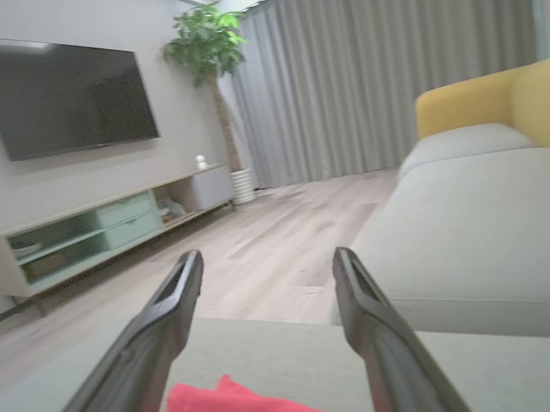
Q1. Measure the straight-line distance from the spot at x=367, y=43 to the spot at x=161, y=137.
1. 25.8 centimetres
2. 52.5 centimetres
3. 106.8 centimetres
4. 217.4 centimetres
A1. 4

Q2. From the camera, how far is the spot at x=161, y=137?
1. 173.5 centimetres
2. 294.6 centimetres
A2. 2

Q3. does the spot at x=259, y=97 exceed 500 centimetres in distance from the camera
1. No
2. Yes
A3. 1

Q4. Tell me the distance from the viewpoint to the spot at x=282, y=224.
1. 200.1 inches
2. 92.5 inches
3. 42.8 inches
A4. 2

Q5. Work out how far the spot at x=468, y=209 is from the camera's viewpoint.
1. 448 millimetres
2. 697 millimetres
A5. 2

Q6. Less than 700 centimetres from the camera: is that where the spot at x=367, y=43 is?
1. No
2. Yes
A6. 2

